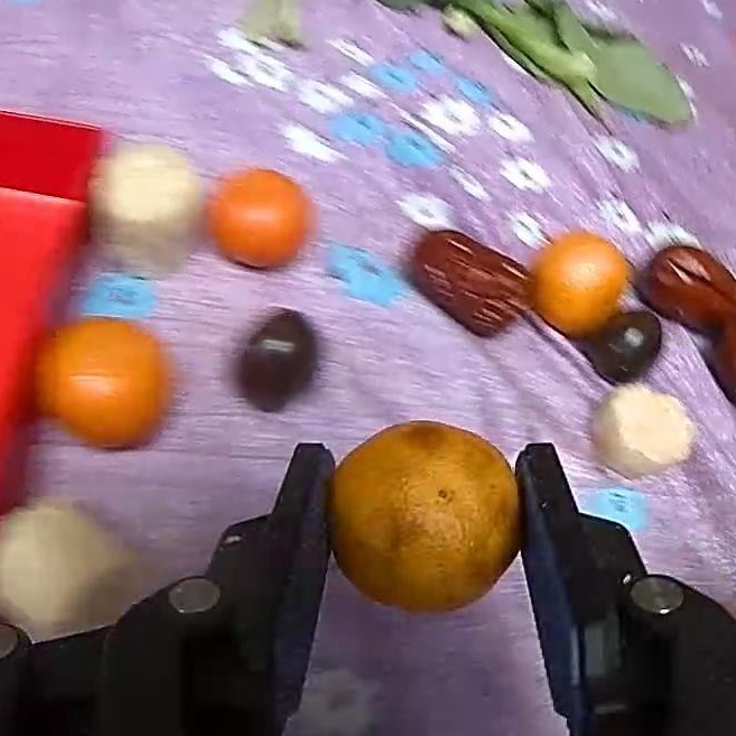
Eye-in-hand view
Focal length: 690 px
Going sideways from the right border of the picture to the dark date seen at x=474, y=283, would the path cross the small orange seen at x=262, y=213's horizontal position? no
After rotating the image 180 degrees, does the small orange seen at x=262, y=213 appear to the left of the dark date? no
